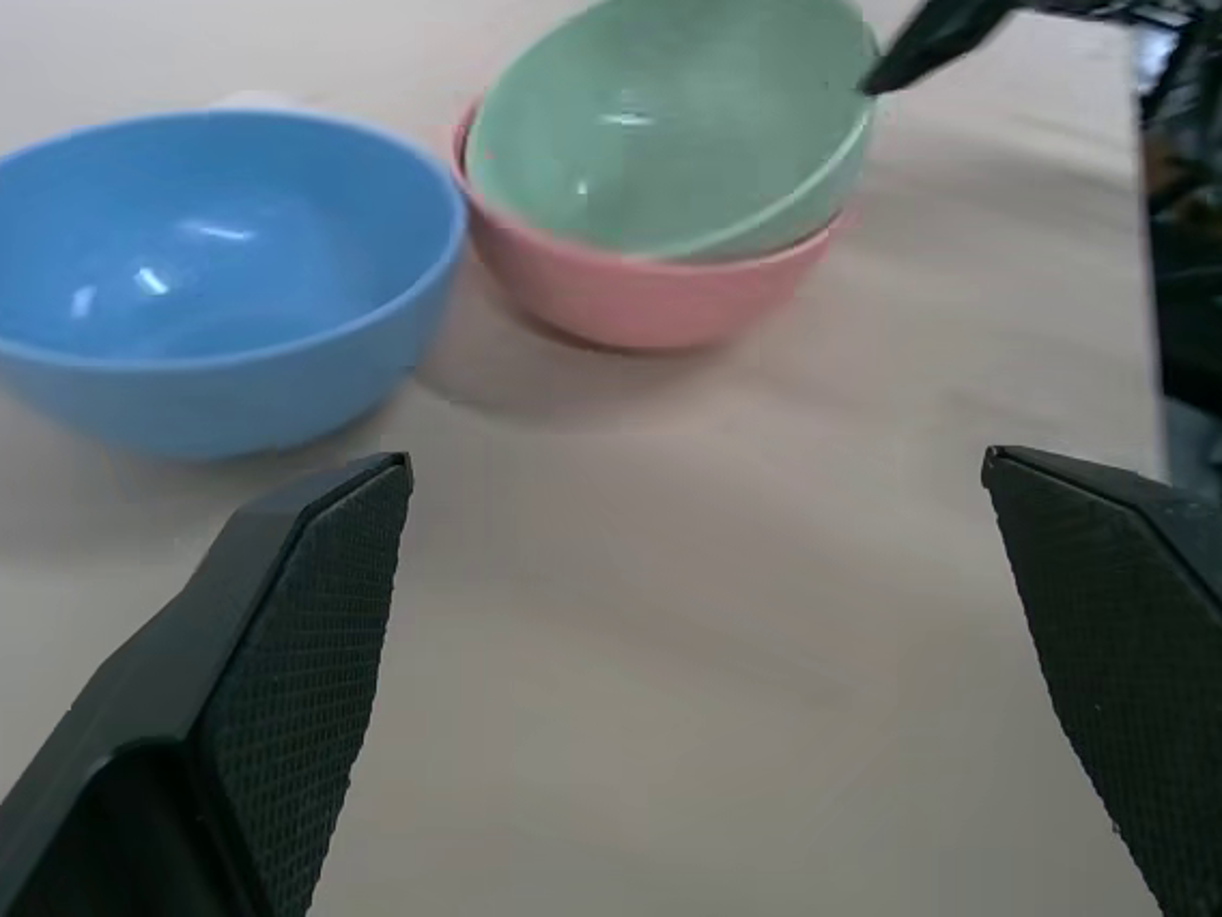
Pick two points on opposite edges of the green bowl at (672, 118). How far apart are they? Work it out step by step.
True size ≈ 12.7 cm
Opposite edges: (478, 118), (872, 118)
Size in the image = 872 − 478 = 394 px
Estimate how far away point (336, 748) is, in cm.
7.6
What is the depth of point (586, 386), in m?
0.267
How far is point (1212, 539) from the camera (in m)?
0.070
